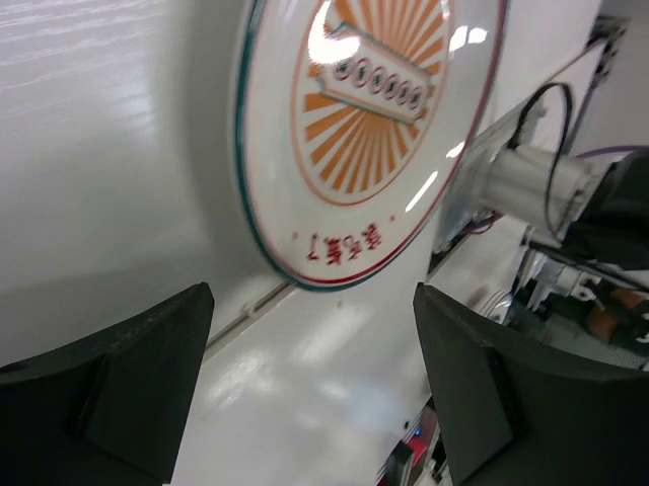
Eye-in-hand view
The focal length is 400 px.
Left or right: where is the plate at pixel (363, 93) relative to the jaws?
Right.
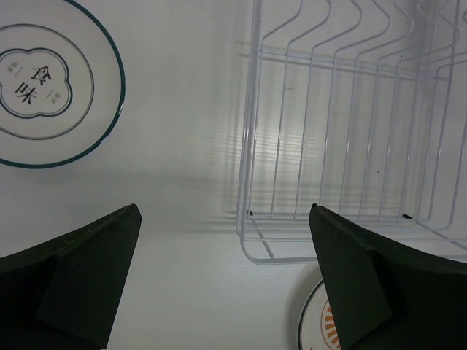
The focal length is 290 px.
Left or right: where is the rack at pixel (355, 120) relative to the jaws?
Right.
